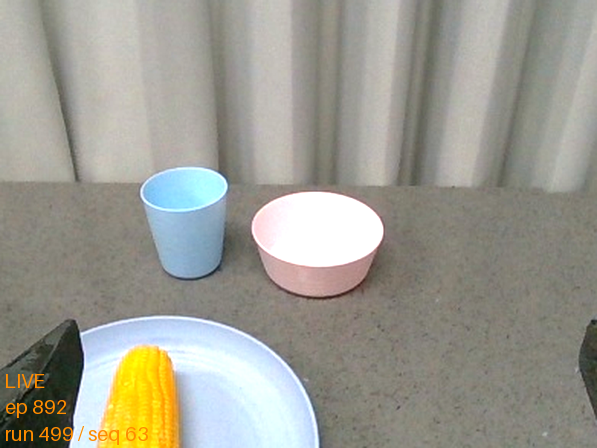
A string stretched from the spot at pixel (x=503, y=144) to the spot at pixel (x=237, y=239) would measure 0.335 metres.
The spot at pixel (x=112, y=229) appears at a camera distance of 0.631 metres.
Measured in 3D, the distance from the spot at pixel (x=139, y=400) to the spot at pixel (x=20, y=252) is 0.291 metres.
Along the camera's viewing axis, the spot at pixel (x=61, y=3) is 0.611 metres out.
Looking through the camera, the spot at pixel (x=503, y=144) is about 0.717 metres away.
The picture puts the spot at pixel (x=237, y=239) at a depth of 0.620 metres.
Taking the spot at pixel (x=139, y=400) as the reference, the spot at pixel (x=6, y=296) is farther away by 0.159 metres.
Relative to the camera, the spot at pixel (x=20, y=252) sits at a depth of 0.596 metres.
